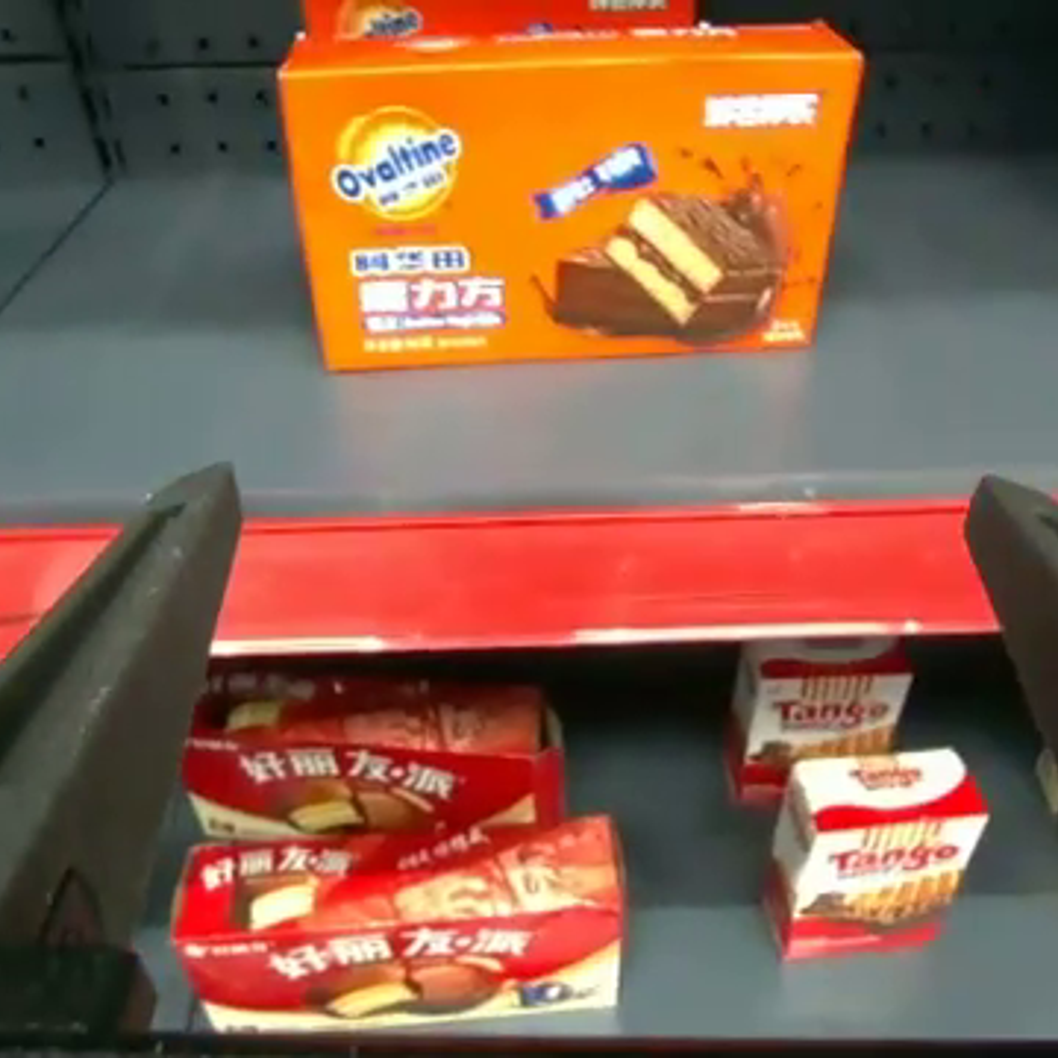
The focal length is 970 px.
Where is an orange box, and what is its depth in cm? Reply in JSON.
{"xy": [568, 186], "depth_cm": 30.2}
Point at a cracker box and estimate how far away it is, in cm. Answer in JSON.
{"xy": [374, 930], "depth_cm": 49.0}
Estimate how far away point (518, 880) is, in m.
0.499
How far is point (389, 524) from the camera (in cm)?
28.0
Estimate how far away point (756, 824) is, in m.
0.641
